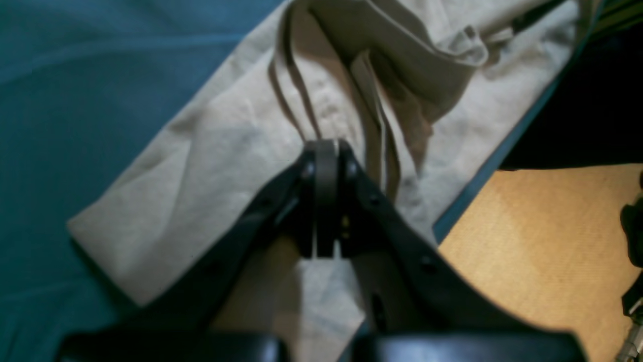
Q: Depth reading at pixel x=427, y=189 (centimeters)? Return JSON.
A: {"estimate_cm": 18.7}
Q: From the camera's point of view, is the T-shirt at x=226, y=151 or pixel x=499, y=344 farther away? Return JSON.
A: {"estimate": "T-shirt at x=226, y=151"}
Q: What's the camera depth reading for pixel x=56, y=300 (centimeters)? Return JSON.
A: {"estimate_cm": 15.3}
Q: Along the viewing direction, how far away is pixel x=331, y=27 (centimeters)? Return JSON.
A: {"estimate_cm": 17.1}
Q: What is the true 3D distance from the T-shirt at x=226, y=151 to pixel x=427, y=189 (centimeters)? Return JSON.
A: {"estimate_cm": 13.5}
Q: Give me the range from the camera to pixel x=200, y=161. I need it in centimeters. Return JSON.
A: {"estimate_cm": 16.7}
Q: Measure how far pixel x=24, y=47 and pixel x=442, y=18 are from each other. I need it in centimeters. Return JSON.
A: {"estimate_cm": 25.7}
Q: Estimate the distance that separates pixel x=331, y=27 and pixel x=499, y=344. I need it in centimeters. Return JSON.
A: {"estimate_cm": 18.1}
